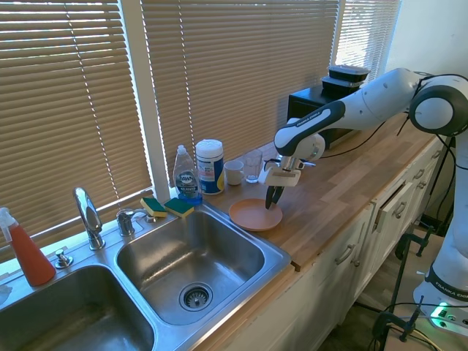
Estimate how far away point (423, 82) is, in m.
0.69
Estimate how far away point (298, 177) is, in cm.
113.7
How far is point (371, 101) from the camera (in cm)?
74.6
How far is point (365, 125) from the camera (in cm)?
79.6
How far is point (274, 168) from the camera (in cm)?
102.7
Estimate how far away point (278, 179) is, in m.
1.06
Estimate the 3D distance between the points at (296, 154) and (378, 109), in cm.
27.1
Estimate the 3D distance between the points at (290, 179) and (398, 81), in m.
0.51
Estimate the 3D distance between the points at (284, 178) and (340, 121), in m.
0.34
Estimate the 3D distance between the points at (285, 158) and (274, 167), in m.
0.05
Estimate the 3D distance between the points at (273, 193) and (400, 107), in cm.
50.5
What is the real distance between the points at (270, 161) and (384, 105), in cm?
40.0
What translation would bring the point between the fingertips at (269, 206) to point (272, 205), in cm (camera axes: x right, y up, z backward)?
1.2, 0.2, -0.5
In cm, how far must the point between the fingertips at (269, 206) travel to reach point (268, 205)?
2.3
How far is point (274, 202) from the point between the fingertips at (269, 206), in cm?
2.4
